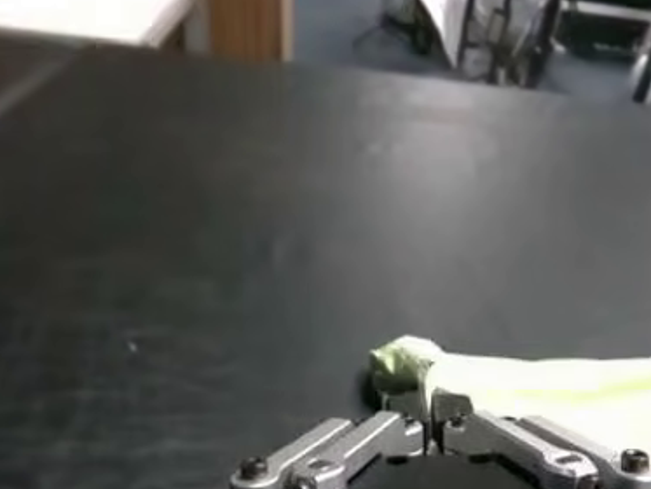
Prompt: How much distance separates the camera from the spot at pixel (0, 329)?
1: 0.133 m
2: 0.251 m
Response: 2

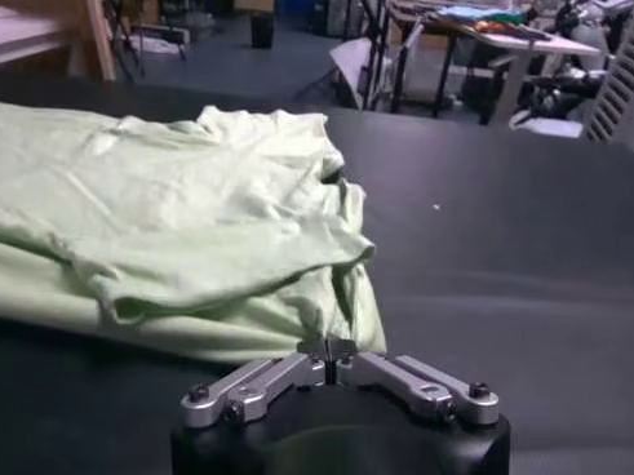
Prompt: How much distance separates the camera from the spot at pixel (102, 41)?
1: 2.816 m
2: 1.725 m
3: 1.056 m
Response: 3

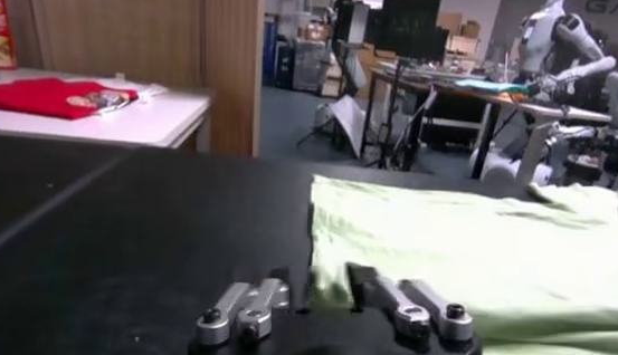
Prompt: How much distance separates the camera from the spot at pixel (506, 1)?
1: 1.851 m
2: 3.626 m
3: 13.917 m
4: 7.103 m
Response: 4

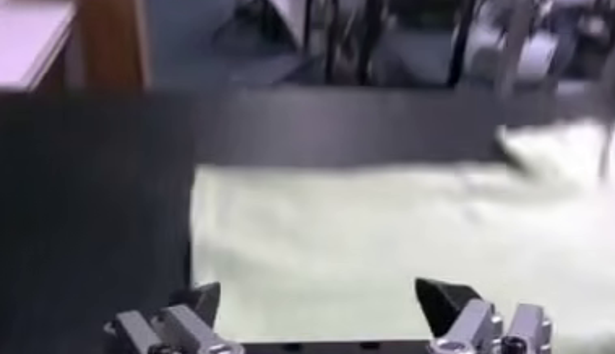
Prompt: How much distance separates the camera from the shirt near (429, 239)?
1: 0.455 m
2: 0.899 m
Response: 1

